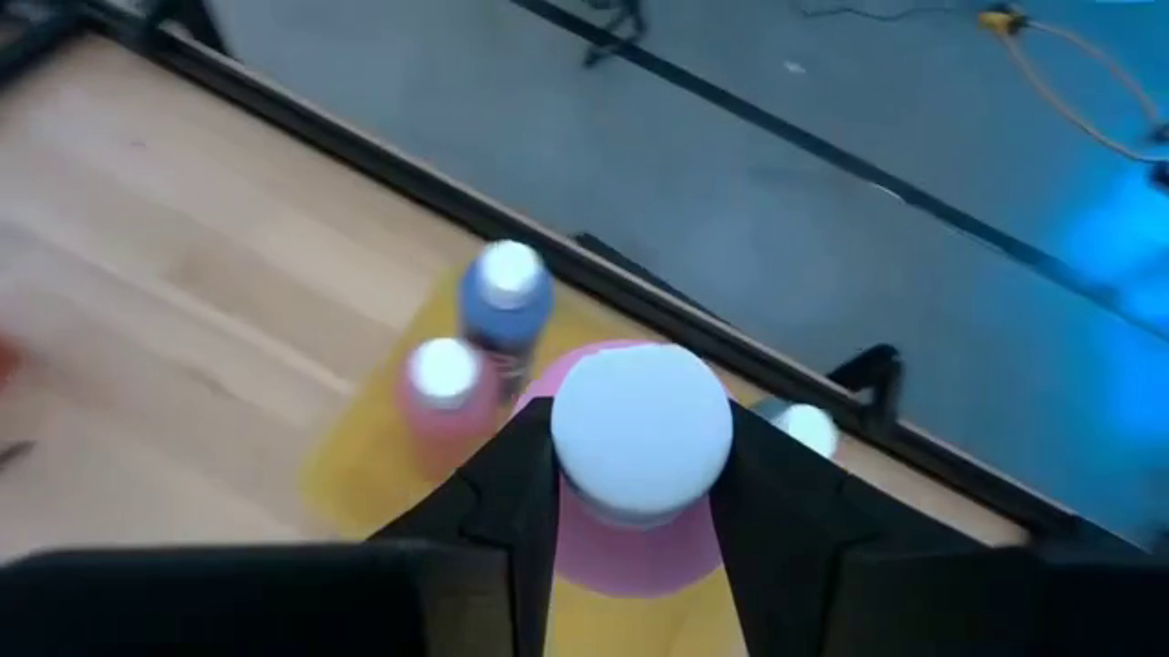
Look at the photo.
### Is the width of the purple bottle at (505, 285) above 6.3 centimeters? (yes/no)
no

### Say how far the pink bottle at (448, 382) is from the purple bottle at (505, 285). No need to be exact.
Roughly 5 centimeters.

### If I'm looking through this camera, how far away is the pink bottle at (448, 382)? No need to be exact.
It's about 25 centimeters away.

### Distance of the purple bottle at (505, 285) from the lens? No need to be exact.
Close to 28 centimeters.

